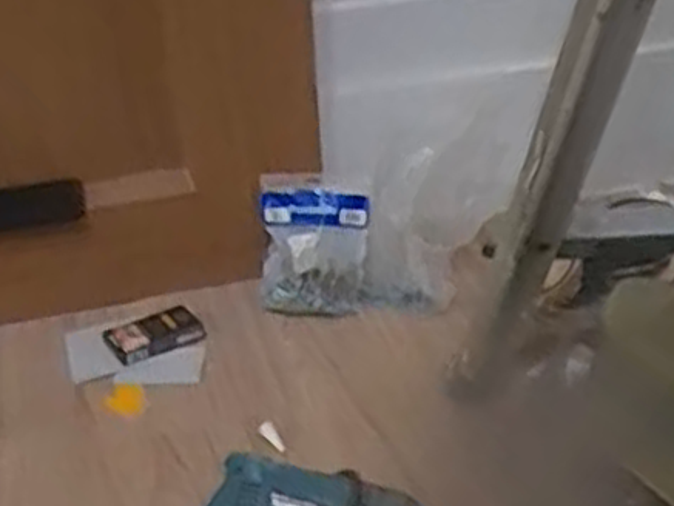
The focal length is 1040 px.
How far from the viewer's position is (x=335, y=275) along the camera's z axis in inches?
44.01

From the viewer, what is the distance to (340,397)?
0.99 metres

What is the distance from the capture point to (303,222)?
112.7cm

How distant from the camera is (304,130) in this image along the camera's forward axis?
1136 mm

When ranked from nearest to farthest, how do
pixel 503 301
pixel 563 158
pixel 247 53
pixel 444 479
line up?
pixel 563 158
pixel 503 301
pixel 444 479
pixel 247 53

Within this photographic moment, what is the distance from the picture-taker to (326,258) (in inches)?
44.02

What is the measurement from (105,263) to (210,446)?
30.0 centimetres

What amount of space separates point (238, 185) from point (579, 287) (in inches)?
15.88

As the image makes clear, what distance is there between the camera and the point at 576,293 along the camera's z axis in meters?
0.95

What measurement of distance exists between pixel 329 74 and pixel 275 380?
1.208ft

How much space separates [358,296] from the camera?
1120mm

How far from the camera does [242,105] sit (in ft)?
3.65

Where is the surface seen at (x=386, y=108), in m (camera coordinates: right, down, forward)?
(0.058, -0.170, 1.222)

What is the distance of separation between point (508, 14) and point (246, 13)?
1.102 feet

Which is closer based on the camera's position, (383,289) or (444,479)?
(444,479)

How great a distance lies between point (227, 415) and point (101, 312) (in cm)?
25.1

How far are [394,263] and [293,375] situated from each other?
7.34 inches

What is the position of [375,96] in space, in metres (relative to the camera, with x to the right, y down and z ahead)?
(0.045, -0.183, 1.210)

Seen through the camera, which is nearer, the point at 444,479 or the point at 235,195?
the point at 444,479

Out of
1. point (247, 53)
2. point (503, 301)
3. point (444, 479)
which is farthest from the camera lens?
point (247, 53)

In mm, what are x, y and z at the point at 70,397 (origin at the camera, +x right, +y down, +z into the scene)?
(-263, 142, 1016)

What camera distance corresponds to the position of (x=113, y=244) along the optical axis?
1138 mm
